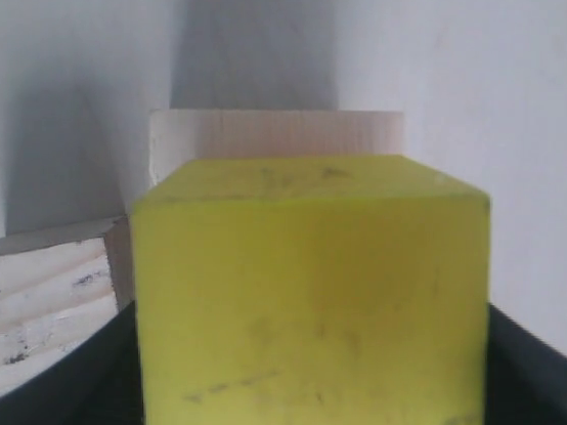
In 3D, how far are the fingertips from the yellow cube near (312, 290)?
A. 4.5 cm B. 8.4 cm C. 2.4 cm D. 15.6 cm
A.
